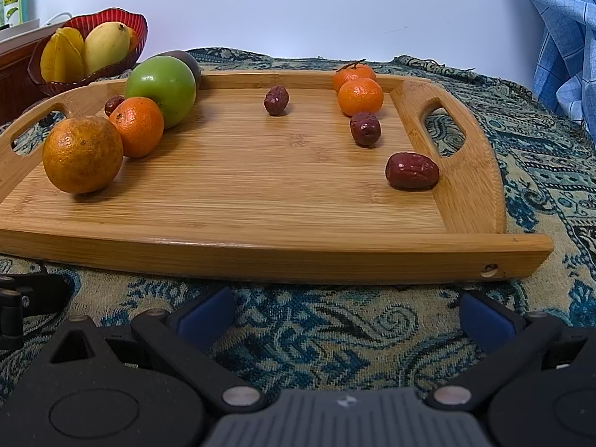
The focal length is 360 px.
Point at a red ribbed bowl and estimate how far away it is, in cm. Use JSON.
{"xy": [84, 24], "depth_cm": 47.2}
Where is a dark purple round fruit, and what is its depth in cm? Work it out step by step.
Position in the image: (364, 124)
Edges: (350, 129), (380, 129)
Apparent span = 380 - 350 = 30 px
Physical span ~ 2.0 cm
Distance = focal length * physical span / apparent span = 360 * 2.0 / 30 = 24.0 cm
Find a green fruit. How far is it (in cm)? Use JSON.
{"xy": [162, 78], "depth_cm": 22.3}
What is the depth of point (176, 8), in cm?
58.8
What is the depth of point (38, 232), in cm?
12.8
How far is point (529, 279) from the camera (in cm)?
16.6
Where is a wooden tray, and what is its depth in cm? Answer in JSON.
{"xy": [240, 192], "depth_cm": 19.4}
